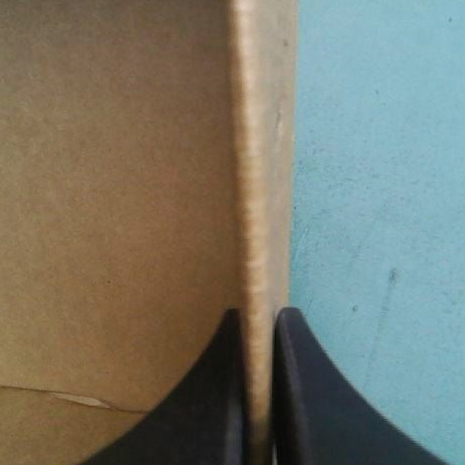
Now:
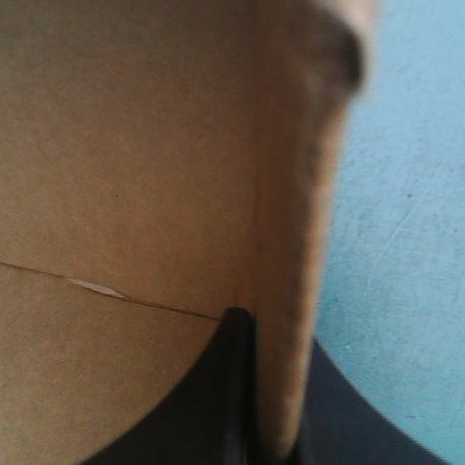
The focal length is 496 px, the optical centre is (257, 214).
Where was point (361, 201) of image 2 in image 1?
hidden
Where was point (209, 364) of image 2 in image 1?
on the gripper
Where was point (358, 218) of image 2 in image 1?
hidden
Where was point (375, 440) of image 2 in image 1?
on the gripper
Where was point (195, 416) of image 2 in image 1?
on the gripper
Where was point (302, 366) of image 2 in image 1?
on the gripper
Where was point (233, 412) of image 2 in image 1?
on the gripper
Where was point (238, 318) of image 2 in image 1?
on the gripper
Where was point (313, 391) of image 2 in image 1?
on the gripper
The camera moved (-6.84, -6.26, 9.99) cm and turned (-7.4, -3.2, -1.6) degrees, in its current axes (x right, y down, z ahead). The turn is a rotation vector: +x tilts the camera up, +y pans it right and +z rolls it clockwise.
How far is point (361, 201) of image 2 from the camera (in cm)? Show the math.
In image 1: hidden, so can't triangulate
Depth by eye: about 27.7 cm
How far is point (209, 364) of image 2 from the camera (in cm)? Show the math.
In image 1: it moves with the camera, so can't triangulate
Depth by eye: about 9.1 cm
